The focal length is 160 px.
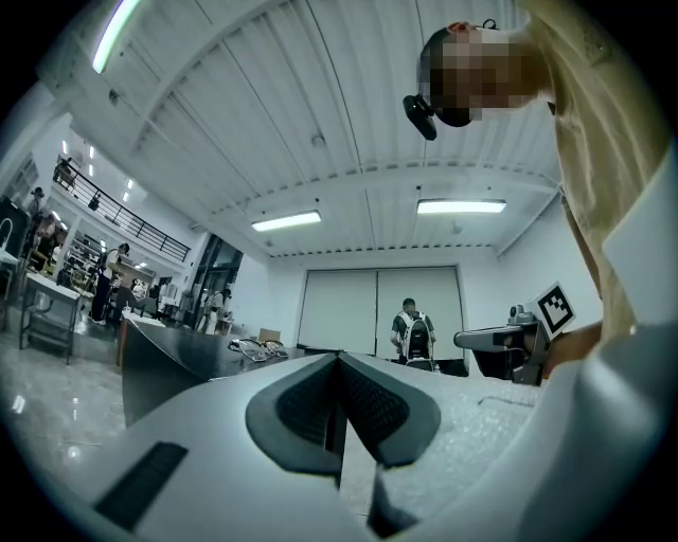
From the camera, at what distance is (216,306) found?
3.351 meters

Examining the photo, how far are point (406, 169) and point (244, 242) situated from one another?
394.7 cm

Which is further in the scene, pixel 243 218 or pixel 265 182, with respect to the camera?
pixel 243 218

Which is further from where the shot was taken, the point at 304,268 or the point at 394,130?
the point at 304,268

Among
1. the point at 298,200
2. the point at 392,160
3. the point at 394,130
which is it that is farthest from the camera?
the point at 298,200

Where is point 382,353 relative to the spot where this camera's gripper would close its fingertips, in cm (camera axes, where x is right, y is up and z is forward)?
(92.1, -173.0, 305.8)

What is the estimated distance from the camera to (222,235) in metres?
3.392

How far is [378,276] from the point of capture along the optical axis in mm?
3744

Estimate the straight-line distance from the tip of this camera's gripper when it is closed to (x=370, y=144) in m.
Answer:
2.183

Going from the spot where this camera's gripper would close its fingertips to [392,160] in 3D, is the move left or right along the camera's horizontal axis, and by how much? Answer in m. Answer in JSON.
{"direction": "right", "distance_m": 0.664}

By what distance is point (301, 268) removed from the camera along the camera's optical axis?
13.832ft

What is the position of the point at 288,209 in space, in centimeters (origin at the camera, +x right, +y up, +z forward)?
(-91.8, 110.8, 268.6)

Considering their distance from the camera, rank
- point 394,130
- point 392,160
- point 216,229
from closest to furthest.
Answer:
point 394,130 → point 392,160 → point 216,229

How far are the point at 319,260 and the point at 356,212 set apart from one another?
1.799 meters

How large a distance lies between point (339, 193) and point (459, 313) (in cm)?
339.4

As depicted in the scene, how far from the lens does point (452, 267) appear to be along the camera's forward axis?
10.718 feet

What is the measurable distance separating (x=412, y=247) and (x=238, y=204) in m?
3.825

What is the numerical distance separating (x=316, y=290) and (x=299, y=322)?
922mm

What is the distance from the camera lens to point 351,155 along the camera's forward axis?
1.738 m

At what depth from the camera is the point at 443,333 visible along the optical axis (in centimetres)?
291.9

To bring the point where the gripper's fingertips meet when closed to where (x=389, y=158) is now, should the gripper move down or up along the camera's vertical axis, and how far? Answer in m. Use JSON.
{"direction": "up", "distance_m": 1.487}

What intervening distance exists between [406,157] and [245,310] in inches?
206.48

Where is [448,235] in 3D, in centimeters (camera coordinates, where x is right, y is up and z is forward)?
(245.3, 79.7, 316.4)

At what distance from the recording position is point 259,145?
1.545 m

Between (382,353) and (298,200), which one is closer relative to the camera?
(298,200)

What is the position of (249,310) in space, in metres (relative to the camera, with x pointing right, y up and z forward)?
(-2.666, -1.183, 4.277)

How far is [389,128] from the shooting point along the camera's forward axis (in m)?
1.386
